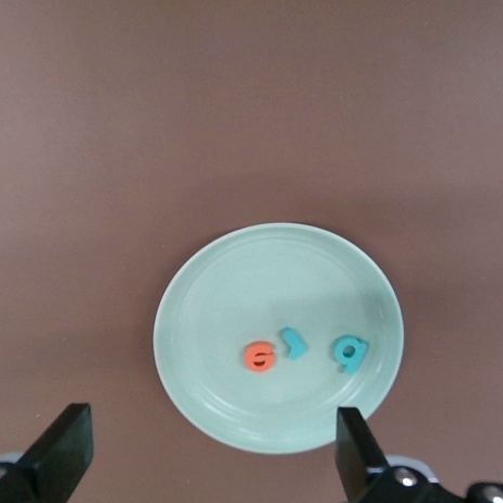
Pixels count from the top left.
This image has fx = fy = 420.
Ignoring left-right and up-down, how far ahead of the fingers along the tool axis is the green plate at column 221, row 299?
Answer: Roughly 191 mm ahead of the tips.
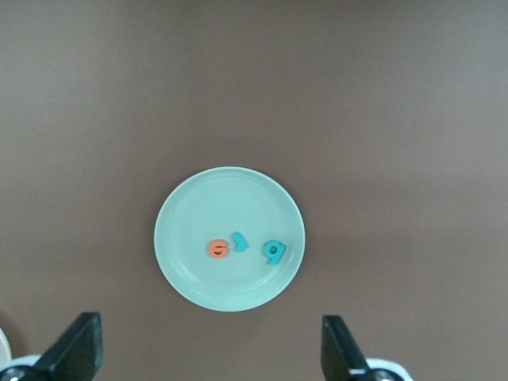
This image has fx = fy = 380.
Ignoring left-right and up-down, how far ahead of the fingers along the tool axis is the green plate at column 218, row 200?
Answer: Roughly 348 mm ahead of the tips.
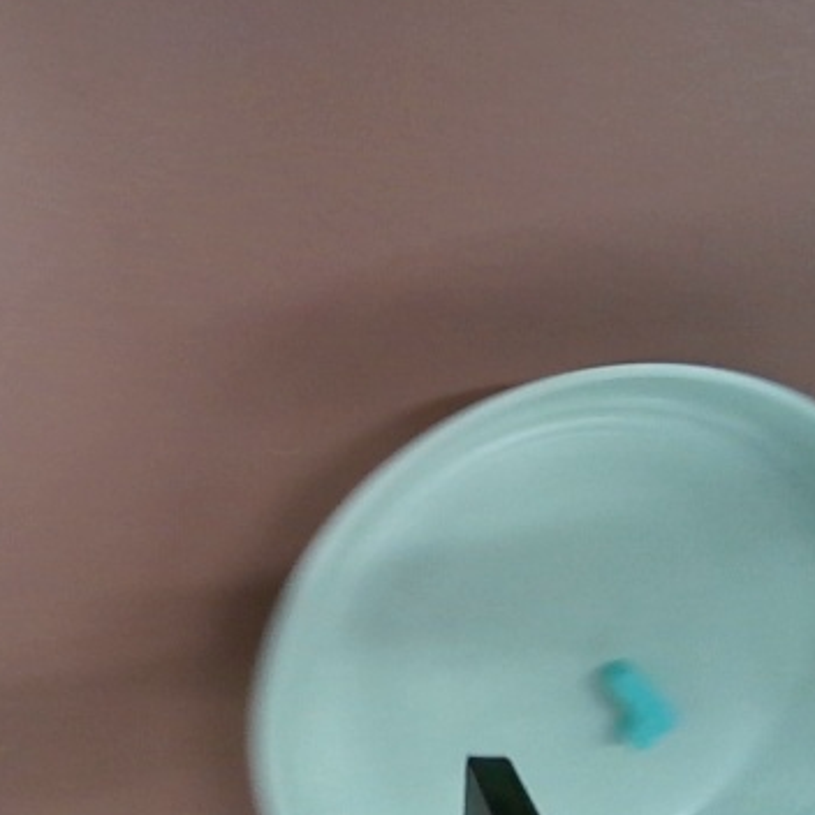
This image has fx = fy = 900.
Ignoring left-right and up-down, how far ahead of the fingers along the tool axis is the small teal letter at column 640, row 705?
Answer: Roughly 96 mm ahead of the tips.
